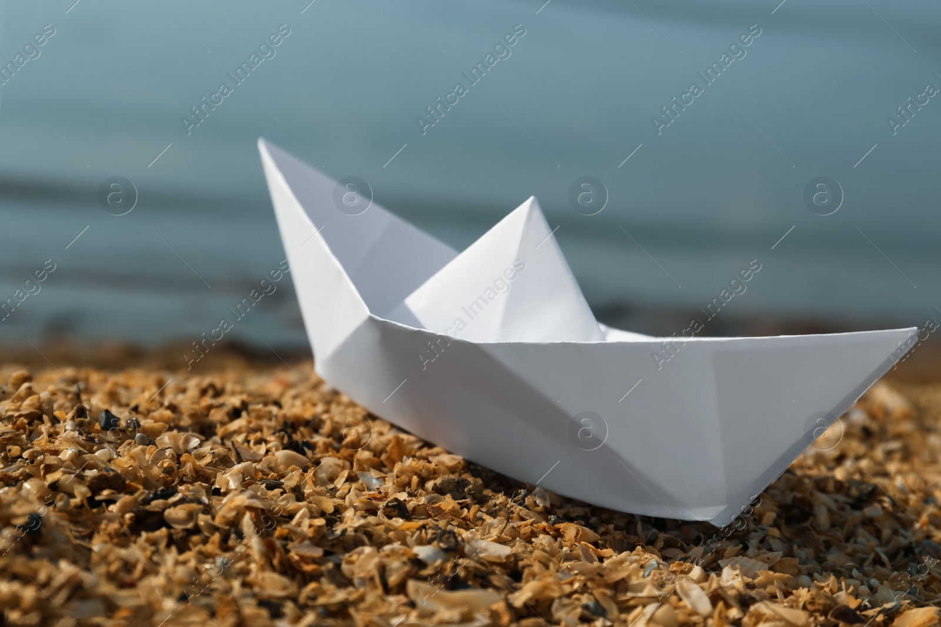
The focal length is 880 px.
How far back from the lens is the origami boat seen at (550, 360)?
0.218 m

